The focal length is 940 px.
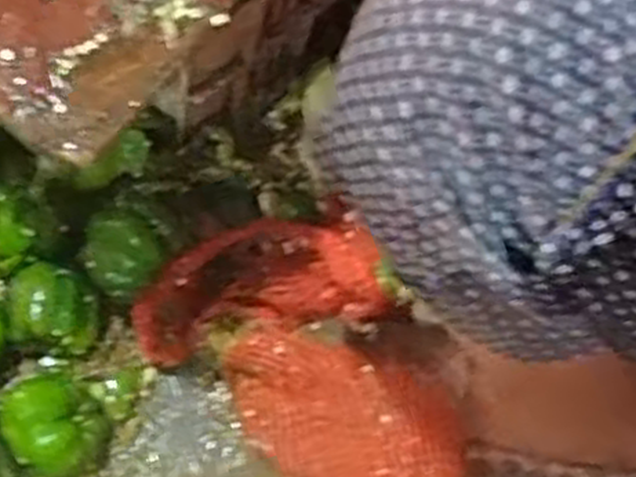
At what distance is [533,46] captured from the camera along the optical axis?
281 millimetres

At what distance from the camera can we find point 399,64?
0.991ft

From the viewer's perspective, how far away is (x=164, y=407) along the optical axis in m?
0.633

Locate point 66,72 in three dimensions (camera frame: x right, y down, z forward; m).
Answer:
(-0.100, -0.066, 0.364)

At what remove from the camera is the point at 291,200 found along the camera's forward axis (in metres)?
0.700

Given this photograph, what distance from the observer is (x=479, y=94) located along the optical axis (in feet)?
0.959

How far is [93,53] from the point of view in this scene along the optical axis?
36.8cm

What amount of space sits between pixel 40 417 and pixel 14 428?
0.017 meters

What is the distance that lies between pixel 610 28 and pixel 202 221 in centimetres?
43.3

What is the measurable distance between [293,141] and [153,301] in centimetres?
17.7

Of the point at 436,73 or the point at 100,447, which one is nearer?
the point at 436,73

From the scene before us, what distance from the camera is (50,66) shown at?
36.2 cm

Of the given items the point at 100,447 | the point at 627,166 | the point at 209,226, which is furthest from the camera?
the point at 209,226

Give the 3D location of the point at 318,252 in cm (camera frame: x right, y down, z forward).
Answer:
(-0.2, 1.0, 65.5)

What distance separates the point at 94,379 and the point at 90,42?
0.313m

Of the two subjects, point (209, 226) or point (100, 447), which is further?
point (209, 226)

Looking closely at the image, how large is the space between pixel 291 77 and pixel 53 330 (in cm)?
26.9

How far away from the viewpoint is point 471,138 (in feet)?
0.975

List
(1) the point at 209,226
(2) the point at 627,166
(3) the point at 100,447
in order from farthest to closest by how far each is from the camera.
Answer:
(1) the point at 209,226
(3) the point at 100,447
(2) the point at 627,166

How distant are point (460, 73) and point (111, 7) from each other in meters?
0.154

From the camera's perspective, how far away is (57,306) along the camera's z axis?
588 millimetres

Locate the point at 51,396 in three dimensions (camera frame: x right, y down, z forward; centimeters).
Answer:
(-16.6, 9.9, 56.4)

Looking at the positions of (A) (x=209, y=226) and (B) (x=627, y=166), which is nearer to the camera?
(B) (x=627, y=166)
